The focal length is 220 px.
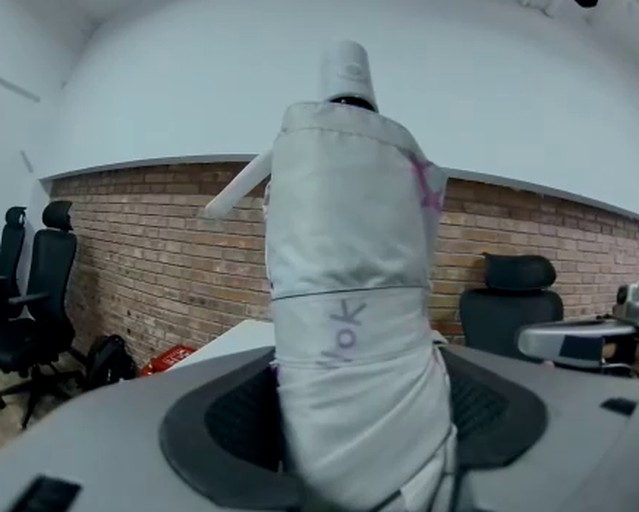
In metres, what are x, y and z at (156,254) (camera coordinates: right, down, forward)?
(-0.870, 0.004, 1.076)

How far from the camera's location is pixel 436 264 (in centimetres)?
84.5

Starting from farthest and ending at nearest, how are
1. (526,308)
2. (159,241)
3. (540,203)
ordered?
(159,241)
(540,203)
(526,308)

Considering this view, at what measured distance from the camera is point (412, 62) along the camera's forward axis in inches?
27.03

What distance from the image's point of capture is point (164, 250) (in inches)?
41.86

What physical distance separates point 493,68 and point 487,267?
0.938 metres

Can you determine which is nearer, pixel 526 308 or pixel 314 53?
pixel 526 308

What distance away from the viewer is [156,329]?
1098mm

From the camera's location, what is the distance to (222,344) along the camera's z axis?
0.727 metres

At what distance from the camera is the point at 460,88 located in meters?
0.659

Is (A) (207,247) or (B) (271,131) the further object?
(A) (207,247)

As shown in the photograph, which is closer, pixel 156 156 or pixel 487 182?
pixel 487 182

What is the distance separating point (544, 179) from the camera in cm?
61.8

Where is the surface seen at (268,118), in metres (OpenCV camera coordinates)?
(-0.218, -0.547, 0.798)

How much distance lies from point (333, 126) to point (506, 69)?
4.292 feet

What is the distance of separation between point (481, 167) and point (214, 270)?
1223 mm

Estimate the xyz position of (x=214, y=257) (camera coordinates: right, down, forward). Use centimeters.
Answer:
(-48.8, 1.1, 100.9)

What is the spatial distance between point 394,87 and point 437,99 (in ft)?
0.594

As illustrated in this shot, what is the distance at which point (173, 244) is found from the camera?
1051 millimetres

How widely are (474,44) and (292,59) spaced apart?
34.57 inches

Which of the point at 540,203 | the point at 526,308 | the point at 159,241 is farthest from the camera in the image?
the point at 159,241

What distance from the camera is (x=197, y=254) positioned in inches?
40.41

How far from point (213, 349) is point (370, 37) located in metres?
1.392
